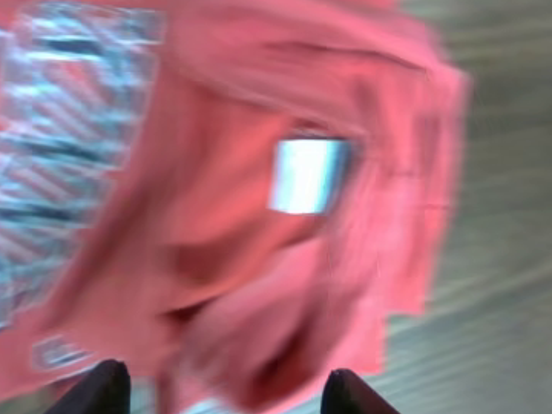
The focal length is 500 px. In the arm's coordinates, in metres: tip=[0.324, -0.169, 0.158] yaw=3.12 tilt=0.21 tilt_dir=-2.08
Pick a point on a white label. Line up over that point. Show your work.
White label: at (308, 157)
Going straight down, the gripper lands at: (201, 221)
Error right in the image ≈ 0.042 m
Error up in the image ≈ 0.027 m
Image right, in the arm's axes = (cos(yaw), sin(yaw)) = (cos(3.12), sin(3.12)) = (-1.000, 0.022)
Image up, in the arm's axes = (-sin(yaw), cos(yaw)) = (-0.022, -1.000)
Move = error right · image right + error up · image up = 0.042 · (-1.000, 0.022) + 0.027 · (-0.022, -1.000) = (-0.043, -0.026) m
Target = tip + move = (0.324, -0.169) + (-0.043, -0.026) = (0.281, -0.195) m
Distance to move = √((-0.043)² + (-0.026)²) = 0.050 m
Lined up to begin with (within 0.02 m)? 0.050 ≥ 0.02, so no
